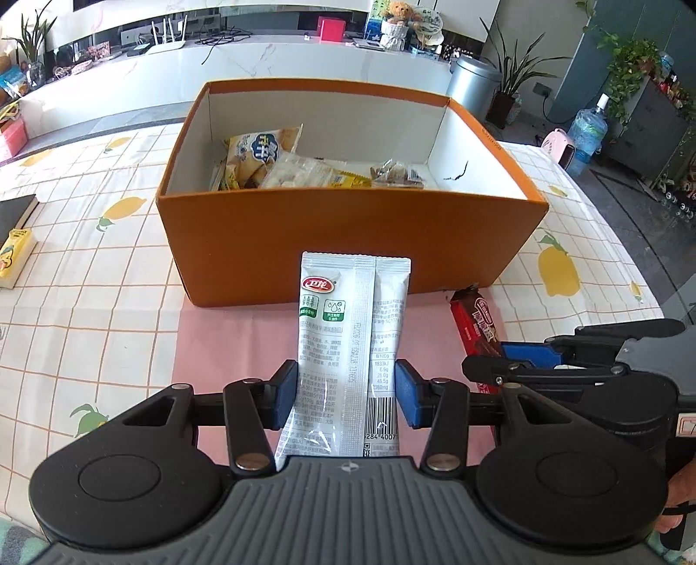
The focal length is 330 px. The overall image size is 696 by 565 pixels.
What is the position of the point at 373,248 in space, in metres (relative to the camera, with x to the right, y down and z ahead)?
(0.017, -0.030, 0.232)

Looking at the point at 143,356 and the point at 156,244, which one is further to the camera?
the point at 156,244

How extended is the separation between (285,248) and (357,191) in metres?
0.06

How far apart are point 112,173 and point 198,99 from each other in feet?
0.66

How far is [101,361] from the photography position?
0.20 m

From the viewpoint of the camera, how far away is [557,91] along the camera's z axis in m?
1.71

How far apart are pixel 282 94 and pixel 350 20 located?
65.05 inches

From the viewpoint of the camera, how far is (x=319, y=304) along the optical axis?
0.16 metres

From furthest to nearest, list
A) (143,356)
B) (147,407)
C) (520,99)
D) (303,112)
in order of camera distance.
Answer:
(520,99), (303,112), (143,356), (147,407)

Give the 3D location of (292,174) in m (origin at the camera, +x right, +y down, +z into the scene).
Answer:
(-0.052, -0.109, 0.286)

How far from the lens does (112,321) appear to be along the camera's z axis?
0.740 ft

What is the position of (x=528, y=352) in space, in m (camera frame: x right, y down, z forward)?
(0.123, 0.043, 0.197)

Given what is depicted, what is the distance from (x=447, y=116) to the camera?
0.35 metres

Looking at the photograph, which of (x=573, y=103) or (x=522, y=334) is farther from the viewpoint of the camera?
(x=573, y=103)

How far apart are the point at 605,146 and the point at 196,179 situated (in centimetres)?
295.1

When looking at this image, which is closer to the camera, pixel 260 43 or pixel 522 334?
pixel 522 334

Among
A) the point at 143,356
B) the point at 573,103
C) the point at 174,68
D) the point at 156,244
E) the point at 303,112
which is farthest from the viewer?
the point at 573,103

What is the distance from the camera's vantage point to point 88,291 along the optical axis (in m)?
0.23

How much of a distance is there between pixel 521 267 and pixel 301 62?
1.49 metres

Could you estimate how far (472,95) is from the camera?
1.32 meters

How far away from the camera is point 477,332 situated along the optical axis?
0.679 ft

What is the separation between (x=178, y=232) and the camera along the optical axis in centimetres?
17.9

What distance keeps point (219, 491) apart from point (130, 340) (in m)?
0.23
